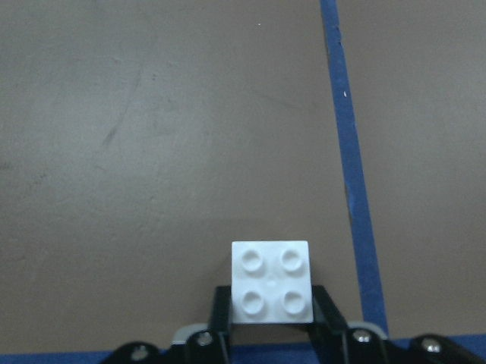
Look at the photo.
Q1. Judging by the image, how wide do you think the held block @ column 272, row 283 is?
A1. roughly 3.2 cm

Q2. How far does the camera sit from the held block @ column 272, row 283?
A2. roughly 14.3 cm

